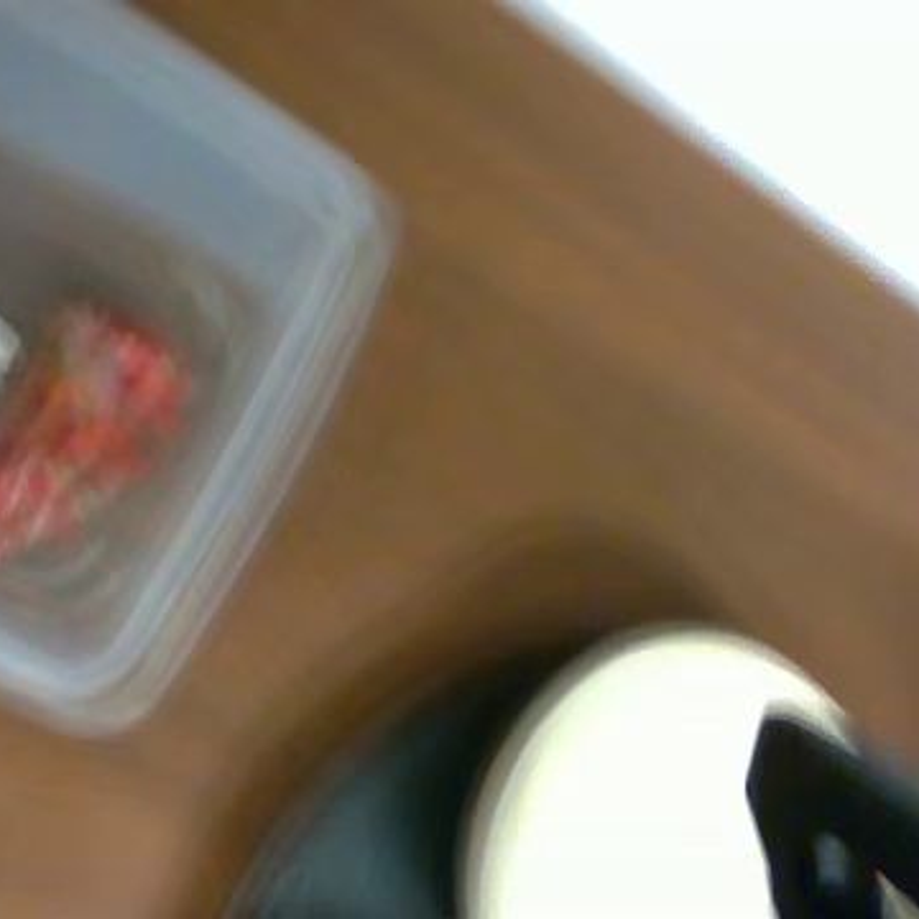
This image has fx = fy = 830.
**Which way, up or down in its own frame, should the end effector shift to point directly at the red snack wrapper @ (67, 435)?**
Down

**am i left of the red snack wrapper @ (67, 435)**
No

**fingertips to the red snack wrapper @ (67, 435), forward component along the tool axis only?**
About 0.198 metres

